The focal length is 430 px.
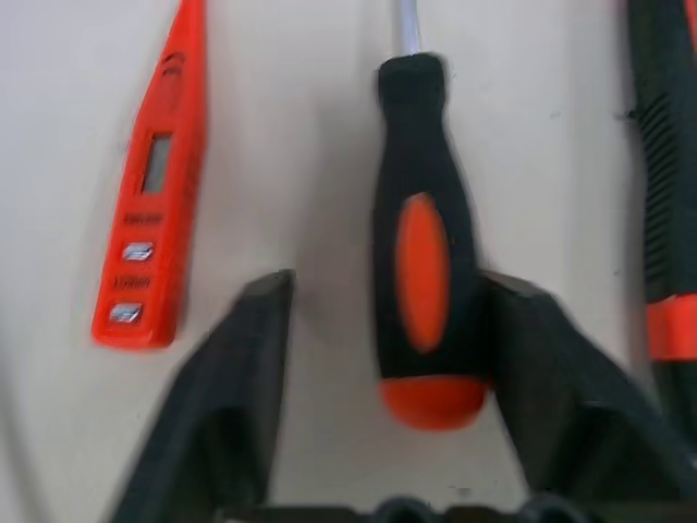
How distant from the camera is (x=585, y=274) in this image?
101mm

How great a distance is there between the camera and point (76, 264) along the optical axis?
0.364 ft

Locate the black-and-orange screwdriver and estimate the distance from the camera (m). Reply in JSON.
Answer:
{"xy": [423, 284], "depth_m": 0.085}

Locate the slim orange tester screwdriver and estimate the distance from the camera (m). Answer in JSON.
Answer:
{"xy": [150, 197], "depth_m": 0.107}

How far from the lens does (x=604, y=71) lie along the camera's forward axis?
113mm

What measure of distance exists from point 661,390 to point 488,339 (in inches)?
1.56

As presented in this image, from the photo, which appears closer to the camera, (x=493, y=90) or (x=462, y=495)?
(x=462, y=495)

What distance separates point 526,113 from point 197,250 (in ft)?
0.301

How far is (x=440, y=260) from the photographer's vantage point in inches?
3.37

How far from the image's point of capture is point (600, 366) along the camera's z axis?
6.5 cm

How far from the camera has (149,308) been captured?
9.8 centimetres

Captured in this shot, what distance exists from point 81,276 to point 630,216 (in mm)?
138

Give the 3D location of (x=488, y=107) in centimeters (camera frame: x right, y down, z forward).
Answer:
(3.6, -4.0, 11.1)

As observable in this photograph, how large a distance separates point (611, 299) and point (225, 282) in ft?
0.301

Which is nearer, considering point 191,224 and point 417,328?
point 417,328

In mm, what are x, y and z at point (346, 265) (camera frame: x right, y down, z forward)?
(0, 1, 104)

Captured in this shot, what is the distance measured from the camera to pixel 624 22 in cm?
11.6

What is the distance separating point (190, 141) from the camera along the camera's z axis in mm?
112
